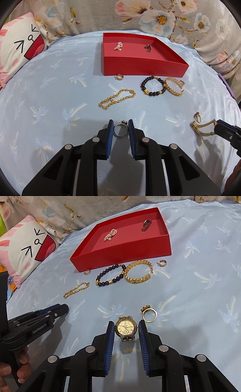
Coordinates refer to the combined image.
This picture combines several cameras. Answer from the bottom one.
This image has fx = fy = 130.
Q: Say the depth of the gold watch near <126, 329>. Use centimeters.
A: 11.8 centimeters
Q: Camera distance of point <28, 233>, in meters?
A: 0.502 meters
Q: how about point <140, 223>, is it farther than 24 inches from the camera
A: no
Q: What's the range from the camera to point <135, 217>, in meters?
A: 0.391 meters
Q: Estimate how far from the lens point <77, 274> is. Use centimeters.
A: 32.5 centimeters
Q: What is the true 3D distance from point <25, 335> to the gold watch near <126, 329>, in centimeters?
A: 12.5 centimeters
